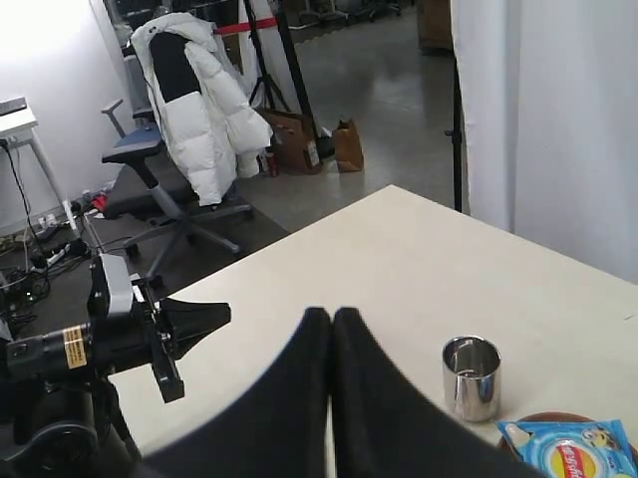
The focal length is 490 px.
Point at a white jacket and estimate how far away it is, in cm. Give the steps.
Position in the image: (195, 99)
Opposite edges: (158, 126), (240, 81)
Apparent span = sqrt((240 - 158)**2 + (126 - 81)**2) = 94 px
Real span ~ 39.2 cm
Distance from the camera = focal length * real span / apparent span = 490 * 39.2 / 94 = 204.3 cm
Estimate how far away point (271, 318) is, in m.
0.818
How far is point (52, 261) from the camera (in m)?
2.609
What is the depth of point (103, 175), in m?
3.138
